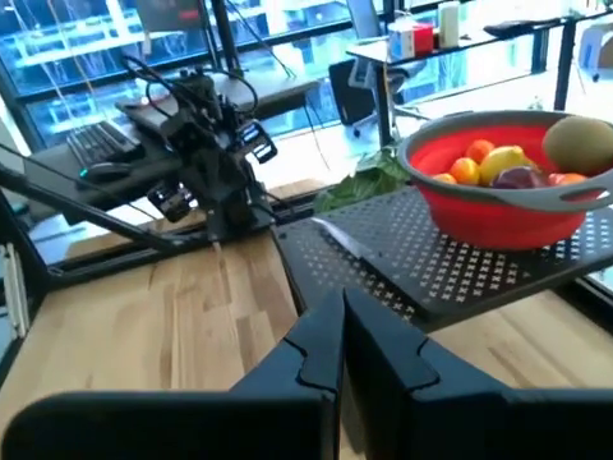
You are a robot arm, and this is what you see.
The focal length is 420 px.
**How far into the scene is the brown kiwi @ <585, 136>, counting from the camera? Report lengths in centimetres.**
35.3 cm from the camera.

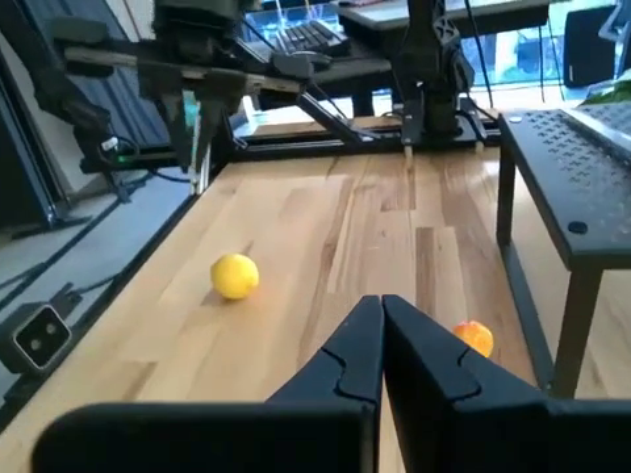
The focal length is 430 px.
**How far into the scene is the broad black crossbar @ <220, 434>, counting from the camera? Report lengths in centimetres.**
3.5 cm from the camera.

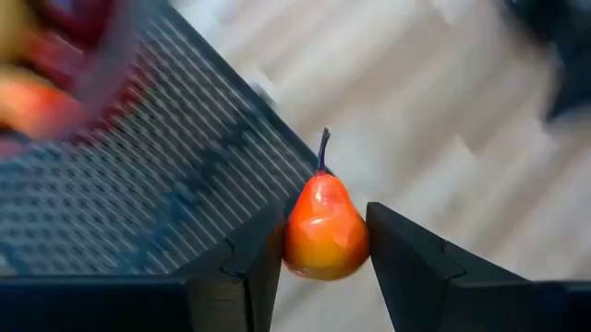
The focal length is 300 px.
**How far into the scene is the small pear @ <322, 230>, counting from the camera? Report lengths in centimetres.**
9.6 cm from the camera.

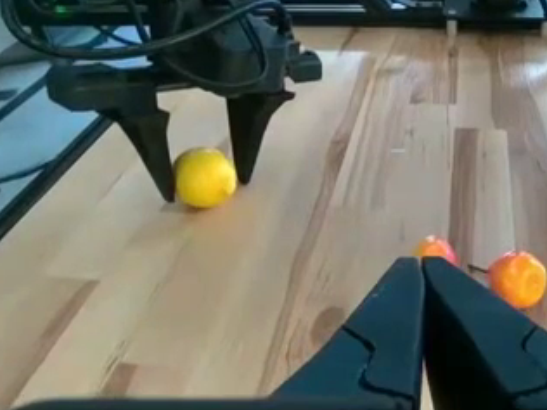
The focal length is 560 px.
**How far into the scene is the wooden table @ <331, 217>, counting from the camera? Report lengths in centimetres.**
39.9 cm from the camera.

